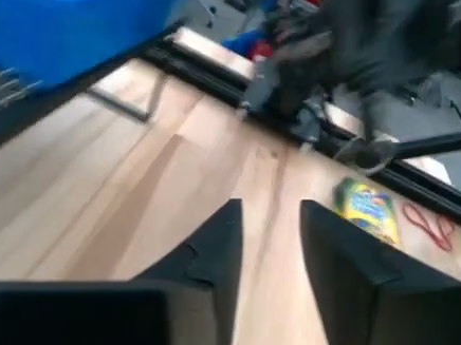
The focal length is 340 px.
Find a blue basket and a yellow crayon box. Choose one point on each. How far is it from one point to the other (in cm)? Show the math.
Blue basket: pixel (44, 33), depth ≈ 15.5 cm
Yellow crayon box: pixel (362, 203), depth ≈ 42.8 cm
Difference across the image ≈ 26.6 cm
Depth difference = 42.8 - 15.5 = 27.3 cm
Total distance = √(difference across the image² + depth difference²) = √(26.6² + 27.3²) = 38.1 cm
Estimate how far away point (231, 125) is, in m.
0.480
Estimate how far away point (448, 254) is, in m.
0.465
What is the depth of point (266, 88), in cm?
54.3
